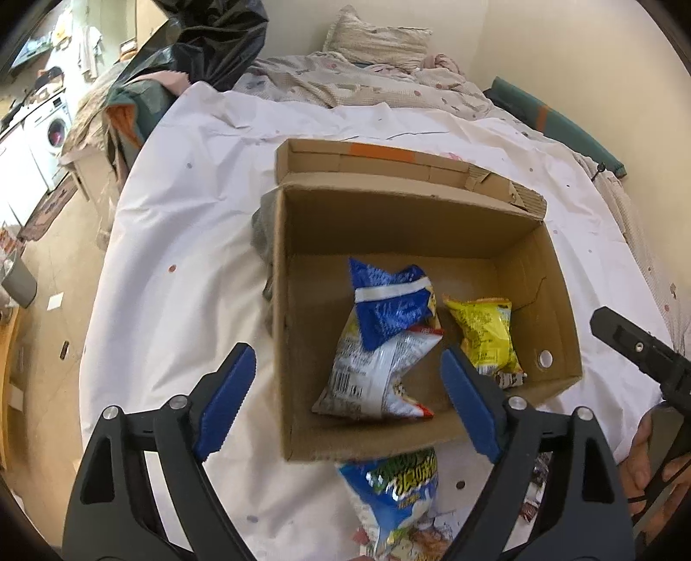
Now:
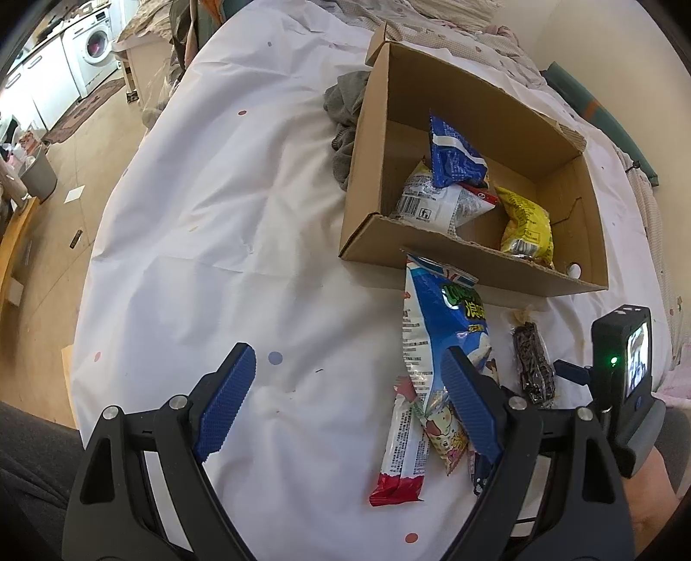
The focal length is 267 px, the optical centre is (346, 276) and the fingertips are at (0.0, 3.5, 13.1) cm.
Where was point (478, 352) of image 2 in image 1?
[410, 519]
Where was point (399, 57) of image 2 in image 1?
[300, 199]
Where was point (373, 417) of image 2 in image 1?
[343, 552]
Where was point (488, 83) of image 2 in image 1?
[412, 194]
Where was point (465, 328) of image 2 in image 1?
[395, 506]
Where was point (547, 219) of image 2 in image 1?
[506, 324]
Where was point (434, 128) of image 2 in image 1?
[356, 280]
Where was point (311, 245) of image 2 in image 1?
[259, 423]
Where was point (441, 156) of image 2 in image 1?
[368, 314]
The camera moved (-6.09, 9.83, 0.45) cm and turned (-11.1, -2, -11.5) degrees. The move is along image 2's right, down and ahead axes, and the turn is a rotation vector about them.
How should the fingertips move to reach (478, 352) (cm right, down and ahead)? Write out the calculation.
Same point in image 1: (410, 519)
Lens distortion: too large to triangulate
Depth by eye ≈ 14.5 cm
Right of the camera ≈ 8.1 cm
Down from the camera ≈ 4.6 cm
From the fingertips = (right, down, depth) - fingertips = (8.1, 4.6, 14.5) - (0.0, 3.5, 13.1) = (8.1, 1.1, 1.4) cm
Between the fingers? no
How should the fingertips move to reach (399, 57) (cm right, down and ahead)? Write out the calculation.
Same point in image 1: (300, 199)
Lens distortion: too large to triangulate
Depth by eye ≈ 17.6 cm
Right of the camera ≈ 4.8 cm
Down from the camera ≈ -19.8 cm
From the fingertips = (right, down, depth) - fingertips = (4.8, -19.8, 17.6) - (0.0, 3.5, 13.1) = (4.8, -23.3, 4.5) cm
Between the fingers? no
